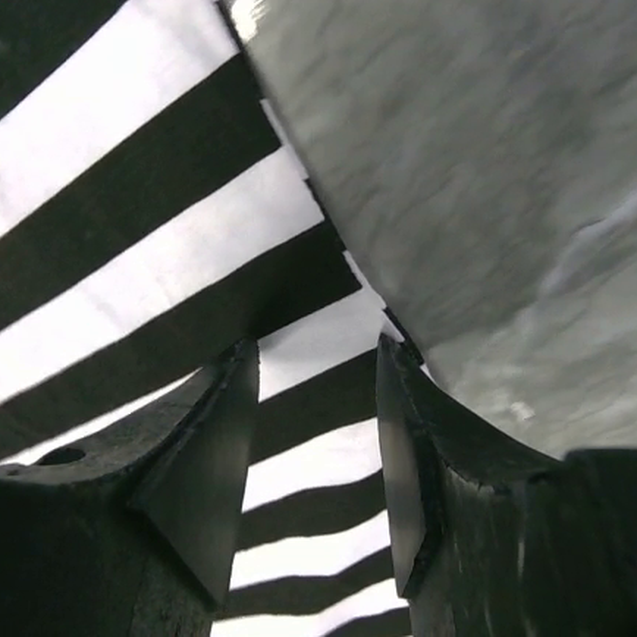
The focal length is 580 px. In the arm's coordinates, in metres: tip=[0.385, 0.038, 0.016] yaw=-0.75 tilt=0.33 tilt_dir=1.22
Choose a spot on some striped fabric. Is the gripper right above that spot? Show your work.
Striped fabric: at (87, 210)
Going straight down, the gripper lands at: (318, 344)
Error right in the picture ≈ -0.055 m
Error up in the picture ≈ 0.037 m
Picture right, in the arm's axes = (cos(yaw), sin(yaw)) = (cos(-0.75), sin(-0.75)) = (0.732, -0.682)
Picture up, in the arm's axes = (-sin(yaw), cos(yaw)) = (0.682, 0.732)
Move = error right × picture right + error up × picture up = -0.055 × (0.732, -0.682) + 0.037 × (0.682, 0.732) = (-0.015, 0.065) m
Goal = tip + move = (0.385, 0.038) + (-0.015, 0.065) = (0.370, 0.103) m
Distance to move = √((-0.015)² + 0.065²) = 0.067 m
Lined up (within 0.02 m)? 0.067 ≥ 0.02, so no
